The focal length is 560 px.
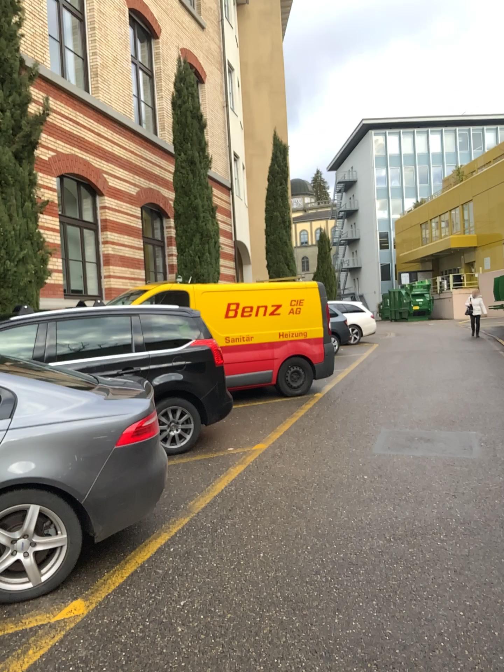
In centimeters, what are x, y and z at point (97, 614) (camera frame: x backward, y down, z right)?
(-285, 145, -78)

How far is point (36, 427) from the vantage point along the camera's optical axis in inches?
123

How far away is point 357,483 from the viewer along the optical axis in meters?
4.42

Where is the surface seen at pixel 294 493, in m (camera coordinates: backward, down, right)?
(-4.31, 1.26, 0.33)

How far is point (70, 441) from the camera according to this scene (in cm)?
320

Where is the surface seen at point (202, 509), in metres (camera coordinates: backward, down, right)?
(-4.12, 1.33, -0.36)

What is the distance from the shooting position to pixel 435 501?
4051 mm

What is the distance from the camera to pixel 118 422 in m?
3.40

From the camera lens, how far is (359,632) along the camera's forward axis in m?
2.60

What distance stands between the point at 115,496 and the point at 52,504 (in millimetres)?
364

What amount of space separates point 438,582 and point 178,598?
1.39 meters

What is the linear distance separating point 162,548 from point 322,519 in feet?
3.61

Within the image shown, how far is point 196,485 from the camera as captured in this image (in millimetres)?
4609

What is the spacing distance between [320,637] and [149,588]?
1.00 m

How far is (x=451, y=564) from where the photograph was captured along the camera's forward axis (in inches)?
127

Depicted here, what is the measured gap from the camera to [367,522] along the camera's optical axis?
3.78 metres
